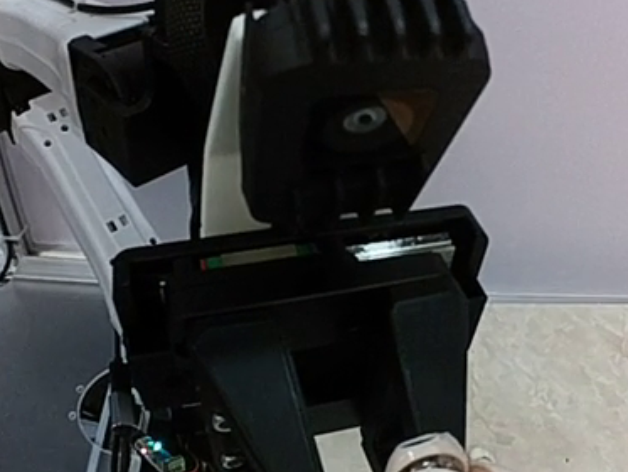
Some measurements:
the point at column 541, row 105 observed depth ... 20.8 inches.
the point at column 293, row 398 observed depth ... 4.6 inches.
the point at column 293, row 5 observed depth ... 2.9 inches.
